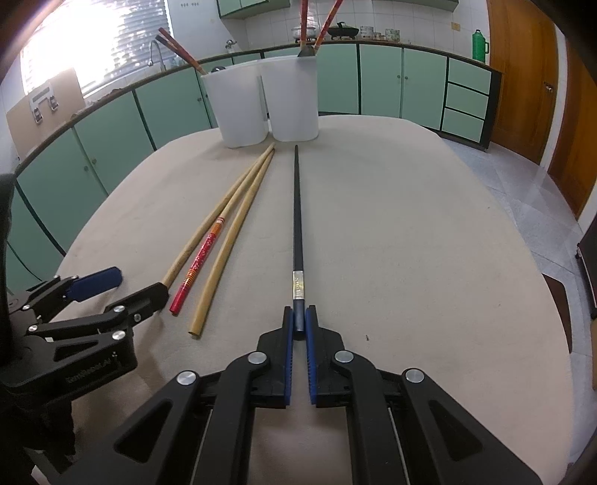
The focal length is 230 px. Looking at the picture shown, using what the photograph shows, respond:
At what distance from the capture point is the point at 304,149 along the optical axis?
0.267 metres

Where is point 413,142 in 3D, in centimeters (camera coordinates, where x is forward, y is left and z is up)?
(26.7, -16.3, 15.7)

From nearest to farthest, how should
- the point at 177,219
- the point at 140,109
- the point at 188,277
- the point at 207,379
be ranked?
the point at 207,379 → the point at 188,277 → the point at 177,219 → the point at 140,109

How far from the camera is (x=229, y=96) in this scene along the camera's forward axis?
23.1 centimetres

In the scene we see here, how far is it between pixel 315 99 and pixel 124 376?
1.134 feet

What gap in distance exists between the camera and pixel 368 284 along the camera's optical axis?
13.5cm

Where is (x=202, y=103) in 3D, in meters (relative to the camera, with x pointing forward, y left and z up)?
(1.287, 0.691, 1.085)

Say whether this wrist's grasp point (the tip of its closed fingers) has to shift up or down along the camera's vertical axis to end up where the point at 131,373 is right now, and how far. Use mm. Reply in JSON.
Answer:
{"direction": "down", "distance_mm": 43}

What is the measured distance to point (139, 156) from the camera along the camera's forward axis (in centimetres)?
107.1

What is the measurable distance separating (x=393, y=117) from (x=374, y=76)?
0.397 m

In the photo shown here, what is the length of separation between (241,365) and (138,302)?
0.291 ft

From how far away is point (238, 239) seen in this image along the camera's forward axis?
0.175 metres

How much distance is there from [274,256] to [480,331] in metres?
0.148

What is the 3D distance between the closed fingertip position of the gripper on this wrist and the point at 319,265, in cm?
3.7

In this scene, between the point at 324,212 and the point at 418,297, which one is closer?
the point at 418,297

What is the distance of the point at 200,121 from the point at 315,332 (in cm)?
175.2

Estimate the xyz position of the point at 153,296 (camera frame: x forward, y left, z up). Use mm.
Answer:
(129, 96, -28)

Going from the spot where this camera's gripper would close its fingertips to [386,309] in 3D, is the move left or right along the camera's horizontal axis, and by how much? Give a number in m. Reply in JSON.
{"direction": "right", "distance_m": 0.050}

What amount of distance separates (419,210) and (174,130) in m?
1.606

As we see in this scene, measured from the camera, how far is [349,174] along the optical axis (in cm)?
21.8

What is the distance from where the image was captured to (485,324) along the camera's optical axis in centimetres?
10.3

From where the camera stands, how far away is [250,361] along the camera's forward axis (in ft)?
0.251

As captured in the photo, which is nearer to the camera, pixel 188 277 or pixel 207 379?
pixel 207 379

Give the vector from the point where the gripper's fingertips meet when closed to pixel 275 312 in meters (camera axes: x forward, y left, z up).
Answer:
(0.002, 0.015, 0.002)

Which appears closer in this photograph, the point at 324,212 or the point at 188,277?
the point at 188,277

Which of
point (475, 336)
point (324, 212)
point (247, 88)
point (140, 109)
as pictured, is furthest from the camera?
point (140, 109)

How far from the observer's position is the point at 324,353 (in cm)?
8.5
